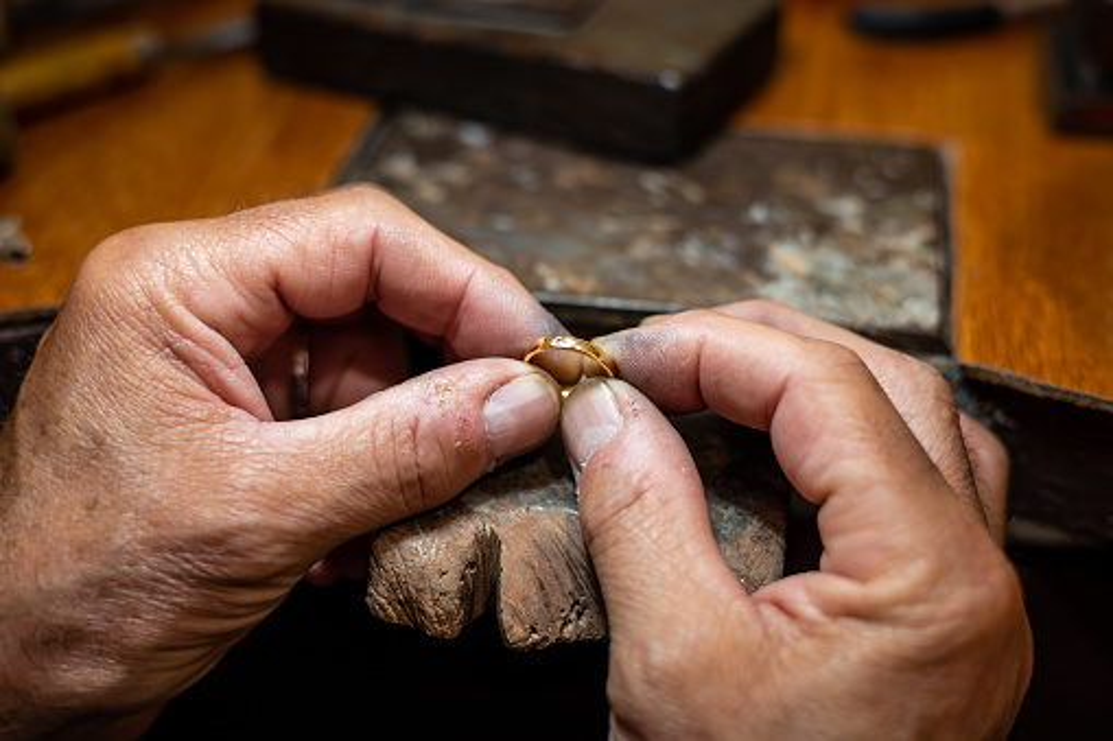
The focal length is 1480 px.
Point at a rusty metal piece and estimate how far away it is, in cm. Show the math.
Location: (687, 224)
Opposite edges: (346, 180), (945, 254)
Size in pixels = √((945 - 346)² + (254 - 180)²) = 604 px
Actual size ≈ 17.9 cm
Depth = focal length × actual size / size in pixels = 1480 × 17.9 / 604 = 43.9 cm
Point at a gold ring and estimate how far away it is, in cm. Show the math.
Location: (573, 348)
Opposite edges: (530, 346), (615, 368)
Size in pixels = √((615 - 530)² + (368 - 346)²) = 88 px
Actual size ≈ 1.9 cm
Depth = focal length × actual size / size in pixels = 1480 × 1.9 / 88 = 32.0 cm
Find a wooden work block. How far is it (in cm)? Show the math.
Location: (547, 545)
Opposite edges: (368, 593), (788, 484)
Size in pixels = √((788 - 368)² + (593 - 484)²) = 434 px
Actual size ≈ 9.5 cm
Depth = focal length × actual size / size in pixels = 1480 × 9.5 / 434 = 32.4 cm
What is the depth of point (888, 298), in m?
0.404
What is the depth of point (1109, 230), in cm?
44.6
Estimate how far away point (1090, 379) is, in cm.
38.7
